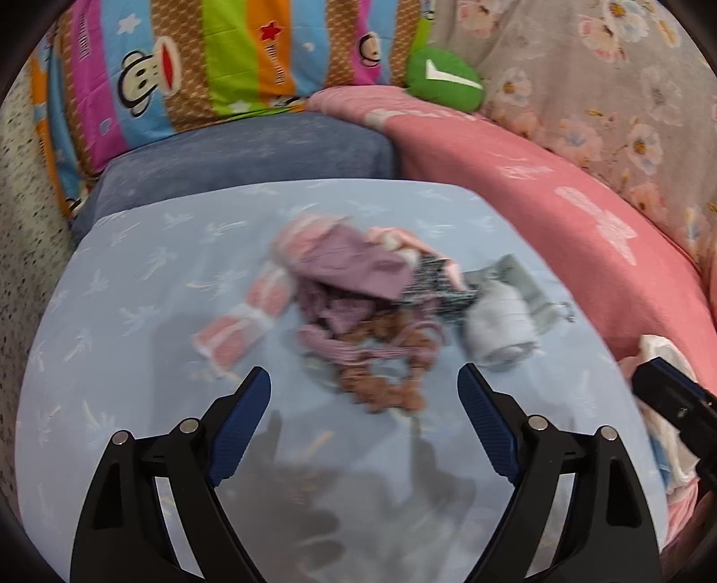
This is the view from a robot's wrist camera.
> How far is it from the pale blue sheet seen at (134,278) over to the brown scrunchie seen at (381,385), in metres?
0.266 m
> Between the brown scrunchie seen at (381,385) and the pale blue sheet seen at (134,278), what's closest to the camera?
The brown scrunchie
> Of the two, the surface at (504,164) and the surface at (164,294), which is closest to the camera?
The surface at (164,294)
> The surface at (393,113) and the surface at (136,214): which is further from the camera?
The surface at (393,113)
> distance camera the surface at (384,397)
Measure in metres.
0.165 m
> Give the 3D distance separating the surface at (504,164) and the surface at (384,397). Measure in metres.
0.503 m
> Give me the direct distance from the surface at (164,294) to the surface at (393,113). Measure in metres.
0.678 m
